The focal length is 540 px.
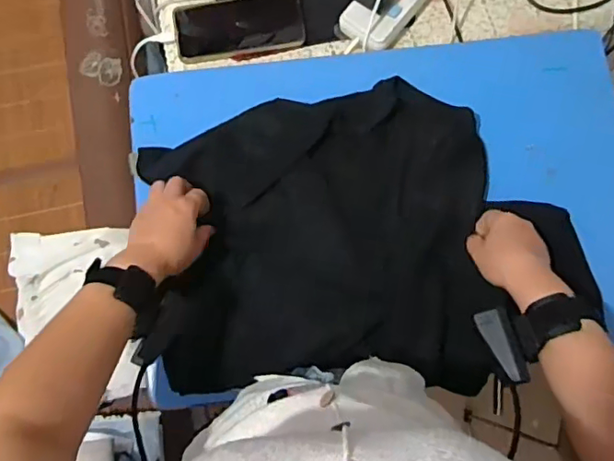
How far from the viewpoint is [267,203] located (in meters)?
0.635

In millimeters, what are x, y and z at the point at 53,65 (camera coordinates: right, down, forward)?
(-474, -310, 1019)

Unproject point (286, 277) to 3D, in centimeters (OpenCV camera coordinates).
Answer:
(-2.3, 5.3, 62.2)

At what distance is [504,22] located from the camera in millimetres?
708

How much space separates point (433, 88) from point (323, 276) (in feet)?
0.934

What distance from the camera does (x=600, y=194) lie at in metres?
0.651

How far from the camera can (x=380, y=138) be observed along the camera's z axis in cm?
63.0

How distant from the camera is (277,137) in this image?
2.105 ft

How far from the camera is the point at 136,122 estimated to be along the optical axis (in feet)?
2.161

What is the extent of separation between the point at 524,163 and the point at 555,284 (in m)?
0.247

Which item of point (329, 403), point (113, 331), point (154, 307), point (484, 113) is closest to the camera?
point (329, 403)

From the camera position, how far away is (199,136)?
634 millimetres

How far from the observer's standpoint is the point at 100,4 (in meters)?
1.047

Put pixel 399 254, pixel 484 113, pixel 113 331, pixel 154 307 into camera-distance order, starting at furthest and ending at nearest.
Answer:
pixel 484 113, pixel 399 254, pixel 154 307, pixel 113 331

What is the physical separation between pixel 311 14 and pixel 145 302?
1.495ft

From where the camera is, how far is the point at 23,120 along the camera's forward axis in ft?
3.317

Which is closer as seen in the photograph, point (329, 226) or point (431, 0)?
point (329, 226)

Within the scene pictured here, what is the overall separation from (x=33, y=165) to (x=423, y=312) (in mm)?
766

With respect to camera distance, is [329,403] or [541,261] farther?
[541,261]

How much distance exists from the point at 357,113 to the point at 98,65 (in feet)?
2.035

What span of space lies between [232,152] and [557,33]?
455 millimetres

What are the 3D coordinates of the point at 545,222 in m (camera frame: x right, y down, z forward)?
(0.275, -0.009, 0.623)
